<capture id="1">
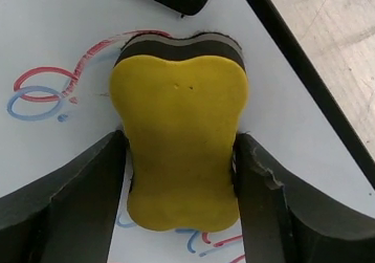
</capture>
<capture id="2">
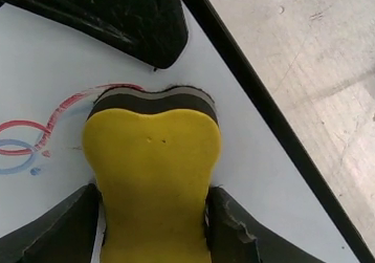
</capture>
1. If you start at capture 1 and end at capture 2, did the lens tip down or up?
up
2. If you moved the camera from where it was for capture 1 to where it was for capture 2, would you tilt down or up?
up
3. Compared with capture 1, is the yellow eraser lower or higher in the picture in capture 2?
lower
